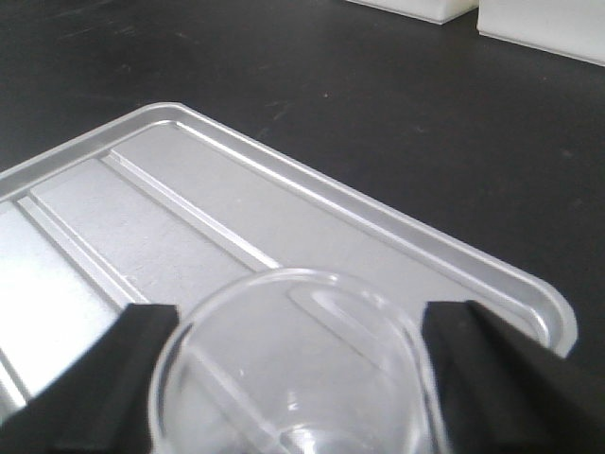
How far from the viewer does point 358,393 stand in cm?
16.4

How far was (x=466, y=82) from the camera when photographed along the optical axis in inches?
11.50

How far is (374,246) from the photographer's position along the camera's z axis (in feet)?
0.599

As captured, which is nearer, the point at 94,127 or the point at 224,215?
the point at 224,215

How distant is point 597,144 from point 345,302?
6.08 inches

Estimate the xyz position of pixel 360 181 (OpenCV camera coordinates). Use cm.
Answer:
(2.7, -1.5, 21.8)

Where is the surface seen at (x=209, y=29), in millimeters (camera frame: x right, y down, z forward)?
(-78, -154, 393)

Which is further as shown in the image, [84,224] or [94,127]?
[94,127]

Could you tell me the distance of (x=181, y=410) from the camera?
159 millimetres

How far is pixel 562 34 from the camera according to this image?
29.0 cm

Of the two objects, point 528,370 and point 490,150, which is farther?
point 490,150

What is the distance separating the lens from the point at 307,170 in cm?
21.9

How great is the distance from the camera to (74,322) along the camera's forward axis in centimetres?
16.0

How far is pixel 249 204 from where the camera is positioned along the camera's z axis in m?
0.203

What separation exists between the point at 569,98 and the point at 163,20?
1.092 ft

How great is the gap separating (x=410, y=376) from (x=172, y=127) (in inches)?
6.91

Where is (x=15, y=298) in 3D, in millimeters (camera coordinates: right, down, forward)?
(-103, 31, 169)

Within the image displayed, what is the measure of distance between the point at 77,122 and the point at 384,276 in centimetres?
20.6

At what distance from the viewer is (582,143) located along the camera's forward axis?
0.237 meters

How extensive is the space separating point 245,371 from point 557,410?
12.1cm

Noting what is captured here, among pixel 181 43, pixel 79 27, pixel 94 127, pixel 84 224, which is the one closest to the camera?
pixel 84 224

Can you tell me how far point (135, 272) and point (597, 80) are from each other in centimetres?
28.4

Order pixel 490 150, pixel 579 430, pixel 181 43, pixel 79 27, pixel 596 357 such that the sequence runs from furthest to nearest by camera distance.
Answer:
pixel 79 27
pixel 181 43
pixel 490 150
pixel 596 357
pixel 579 430
